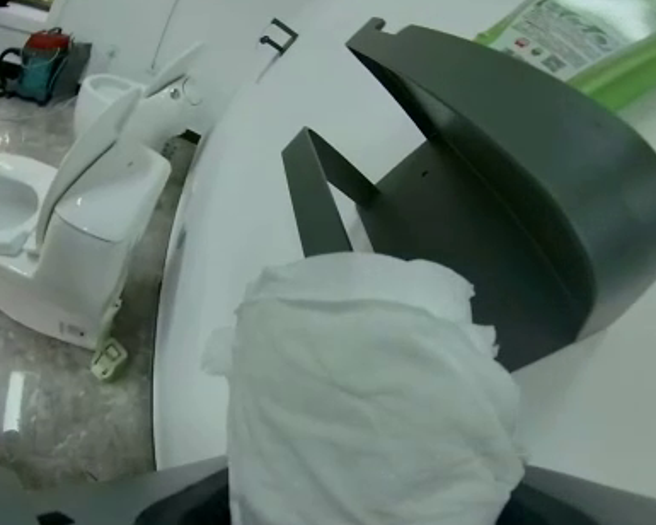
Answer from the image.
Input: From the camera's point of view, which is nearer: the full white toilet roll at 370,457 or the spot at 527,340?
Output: full white toilet roll at 370,457
